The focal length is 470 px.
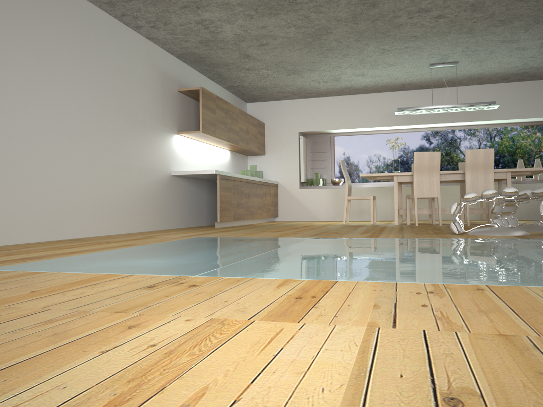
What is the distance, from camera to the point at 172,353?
0.90 m

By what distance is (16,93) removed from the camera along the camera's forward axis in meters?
3.95

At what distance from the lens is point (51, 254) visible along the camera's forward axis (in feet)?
9.82

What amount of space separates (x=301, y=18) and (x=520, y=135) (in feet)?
17.9

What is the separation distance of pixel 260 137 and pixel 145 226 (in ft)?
13.0

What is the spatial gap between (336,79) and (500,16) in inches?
118

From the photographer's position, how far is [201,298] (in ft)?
4.76

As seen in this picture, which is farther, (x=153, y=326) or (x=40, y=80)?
(x=40, y=80)

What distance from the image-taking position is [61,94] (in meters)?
4.47

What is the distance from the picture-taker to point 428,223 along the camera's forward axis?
710cm

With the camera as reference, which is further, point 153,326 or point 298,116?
point 298,116

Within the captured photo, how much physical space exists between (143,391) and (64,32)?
4.60 m

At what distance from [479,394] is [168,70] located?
6.39 metres

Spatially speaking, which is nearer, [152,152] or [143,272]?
[143,272]

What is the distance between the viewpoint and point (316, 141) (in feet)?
31.8

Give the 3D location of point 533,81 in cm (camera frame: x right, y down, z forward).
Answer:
(461, -190, 827)

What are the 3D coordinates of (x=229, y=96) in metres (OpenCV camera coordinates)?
(-0.78, -1.74, 8.79)

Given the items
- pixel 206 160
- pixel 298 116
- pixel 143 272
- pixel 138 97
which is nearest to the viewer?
pixel 143 272

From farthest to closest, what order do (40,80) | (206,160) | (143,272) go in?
(206,160) > (40,80) > (143,272)

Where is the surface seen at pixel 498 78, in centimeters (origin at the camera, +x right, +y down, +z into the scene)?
(392, -191, 811)

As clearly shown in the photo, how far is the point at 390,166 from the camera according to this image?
931cm

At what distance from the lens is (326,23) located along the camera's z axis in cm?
555

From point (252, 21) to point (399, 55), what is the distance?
2.46 m
